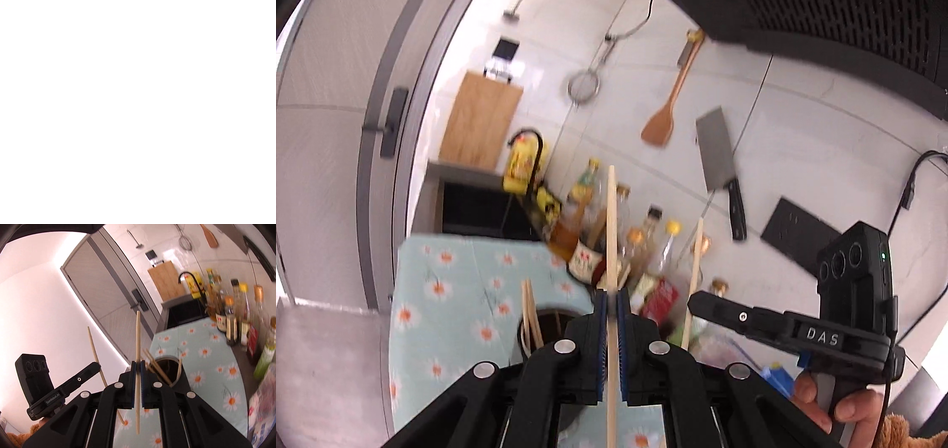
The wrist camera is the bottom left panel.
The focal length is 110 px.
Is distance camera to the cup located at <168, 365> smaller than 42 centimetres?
yes
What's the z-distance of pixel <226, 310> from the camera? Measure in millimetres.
about 282 millimetres
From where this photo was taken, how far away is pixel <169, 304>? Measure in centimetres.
about 101.4 centimetres
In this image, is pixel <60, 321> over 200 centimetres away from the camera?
no
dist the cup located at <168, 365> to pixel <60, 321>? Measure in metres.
about 1.403 metres
